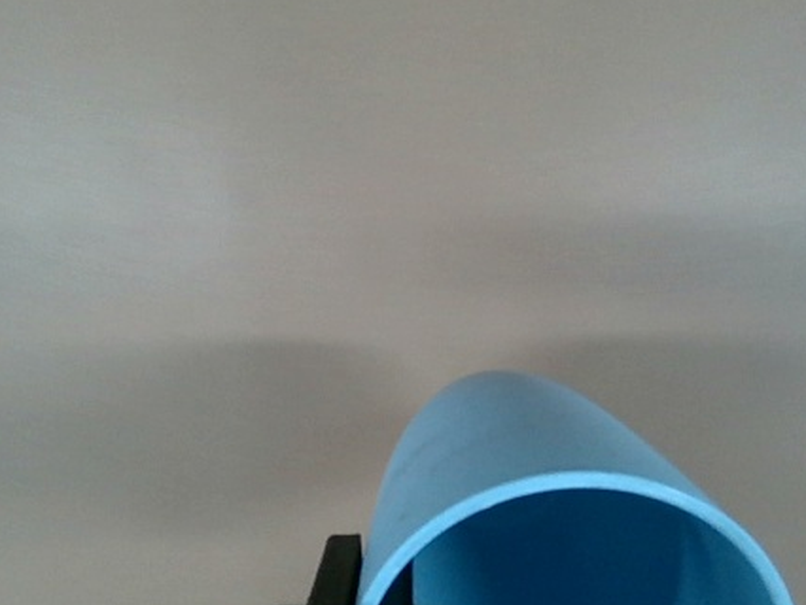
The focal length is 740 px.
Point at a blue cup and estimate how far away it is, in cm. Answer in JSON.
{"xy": [534, 513], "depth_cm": 23.6}
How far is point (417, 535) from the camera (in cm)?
12.3
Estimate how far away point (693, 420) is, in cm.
31.4
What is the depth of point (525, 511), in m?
0.24
